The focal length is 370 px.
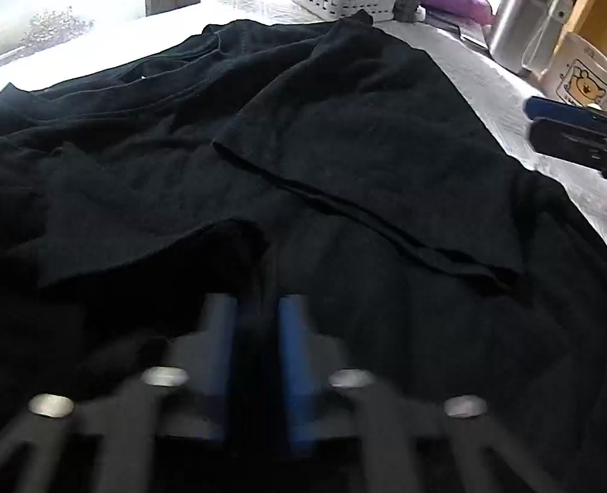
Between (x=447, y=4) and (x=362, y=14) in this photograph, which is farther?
(x=447, y=4)

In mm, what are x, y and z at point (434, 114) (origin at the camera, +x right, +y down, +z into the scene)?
(86, -82, 219)

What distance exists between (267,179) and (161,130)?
2.64 inches

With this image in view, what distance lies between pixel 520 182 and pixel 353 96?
0.383 ft

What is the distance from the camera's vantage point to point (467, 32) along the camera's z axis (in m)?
0.34

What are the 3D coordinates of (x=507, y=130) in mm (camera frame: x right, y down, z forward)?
(163, -86, 252)

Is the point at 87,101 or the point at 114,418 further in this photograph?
the point at 87,101

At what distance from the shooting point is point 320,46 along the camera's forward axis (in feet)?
0.73

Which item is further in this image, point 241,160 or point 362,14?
point 362,14

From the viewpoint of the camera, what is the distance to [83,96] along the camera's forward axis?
184 millimetres

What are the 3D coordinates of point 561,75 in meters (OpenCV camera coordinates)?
(0.295, -0.177, 0.310)

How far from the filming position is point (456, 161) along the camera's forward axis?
19.8cm

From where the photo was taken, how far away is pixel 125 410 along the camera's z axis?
62 millimetres

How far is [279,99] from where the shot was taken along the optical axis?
0.20 meters

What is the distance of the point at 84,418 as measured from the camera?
2.39 inches

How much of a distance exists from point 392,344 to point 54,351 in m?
0.12

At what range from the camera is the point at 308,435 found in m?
0.07

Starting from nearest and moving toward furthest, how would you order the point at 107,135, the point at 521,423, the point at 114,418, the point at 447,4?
1. the point at 114,418
2. the point at 521,423
3. the point at 107,135
4. the point at 447,4

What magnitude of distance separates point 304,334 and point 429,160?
5.51 inches

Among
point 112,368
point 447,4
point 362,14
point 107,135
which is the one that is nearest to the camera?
point 112,368

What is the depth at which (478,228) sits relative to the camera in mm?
180
